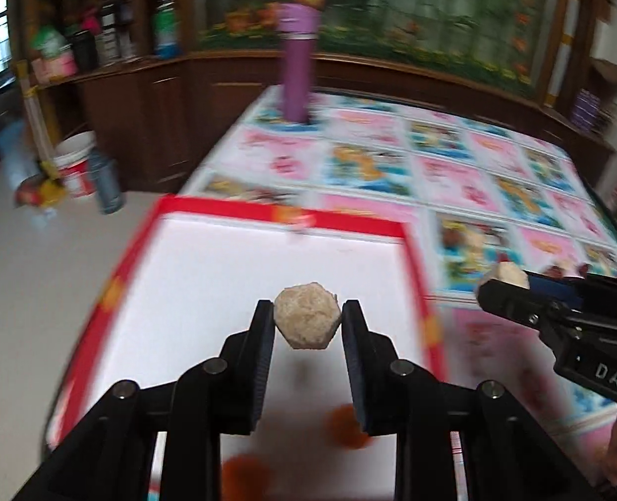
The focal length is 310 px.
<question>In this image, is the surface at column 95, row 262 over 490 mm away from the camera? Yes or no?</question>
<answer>yes</answer>
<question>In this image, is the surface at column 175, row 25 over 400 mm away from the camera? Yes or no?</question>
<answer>yes</answer>
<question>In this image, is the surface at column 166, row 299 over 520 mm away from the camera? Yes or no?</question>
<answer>no</answer>
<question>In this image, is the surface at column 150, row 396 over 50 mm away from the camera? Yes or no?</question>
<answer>yes</answer>
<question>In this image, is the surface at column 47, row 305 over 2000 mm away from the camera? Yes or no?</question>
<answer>no</answer>
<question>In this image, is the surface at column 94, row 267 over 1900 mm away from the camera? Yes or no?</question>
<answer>no</answer>
